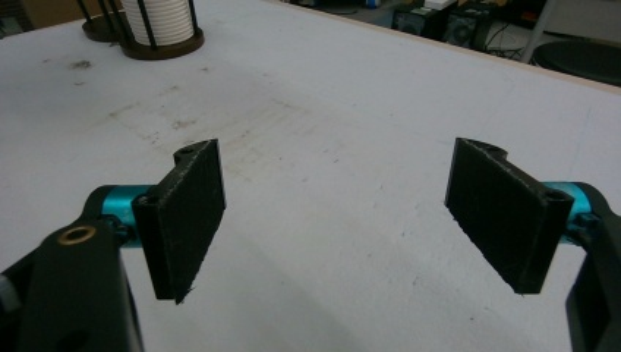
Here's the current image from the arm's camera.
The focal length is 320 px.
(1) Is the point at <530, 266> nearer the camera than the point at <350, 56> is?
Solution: Yes
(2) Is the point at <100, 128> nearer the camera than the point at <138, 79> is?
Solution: Yes
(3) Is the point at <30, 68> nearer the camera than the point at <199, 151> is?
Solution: No
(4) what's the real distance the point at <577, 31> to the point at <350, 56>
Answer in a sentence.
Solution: The actual distance between the point at <577, 31> and the point at <350, 56> is close to 1566 millimeters.
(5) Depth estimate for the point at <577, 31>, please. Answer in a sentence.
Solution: The point at <577, 31> appears at a camera distance of 1385 millimeters.
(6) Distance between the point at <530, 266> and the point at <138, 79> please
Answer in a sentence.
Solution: The point at <530, 266> and the point at <138, 79> are 398 millimeters apart.
